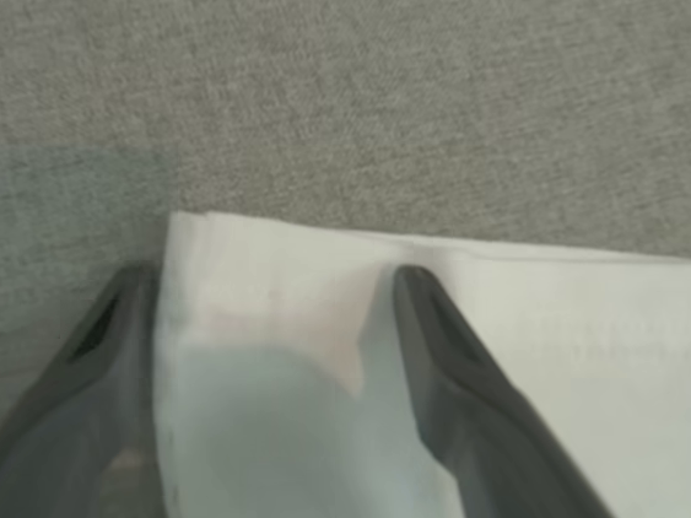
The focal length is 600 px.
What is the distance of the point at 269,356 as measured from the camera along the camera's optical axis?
9.9 cm

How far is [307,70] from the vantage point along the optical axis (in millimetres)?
118

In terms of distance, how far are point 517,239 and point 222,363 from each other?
63 mm

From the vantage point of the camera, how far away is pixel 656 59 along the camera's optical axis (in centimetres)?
14.2

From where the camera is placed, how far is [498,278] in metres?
0.119

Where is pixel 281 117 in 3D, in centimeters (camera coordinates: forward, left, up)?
(11.5, 1.2, 2.7)

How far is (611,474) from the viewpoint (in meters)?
0.119

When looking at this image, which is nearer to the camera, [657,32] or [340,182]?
[340,182]

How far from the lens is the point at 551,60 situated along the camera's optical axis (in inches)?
5.27

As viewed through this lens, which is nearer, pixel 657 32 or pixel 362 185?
pixel 362 185

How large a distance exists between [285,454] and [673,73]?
11.9 centimetres

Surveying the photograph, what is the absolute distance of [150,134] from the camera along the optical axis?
0.352ft

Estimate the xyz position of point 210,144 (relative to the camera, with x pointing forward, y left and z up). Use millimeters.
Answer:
(110, 25, 22)

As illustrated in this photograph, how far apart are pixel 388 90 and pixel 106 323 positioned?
0.236 feet

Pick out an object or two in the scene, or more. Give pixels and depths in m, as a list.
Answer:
- white sleeve [576,379]: 0.121 m

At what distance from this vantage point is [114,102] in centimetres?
10.6
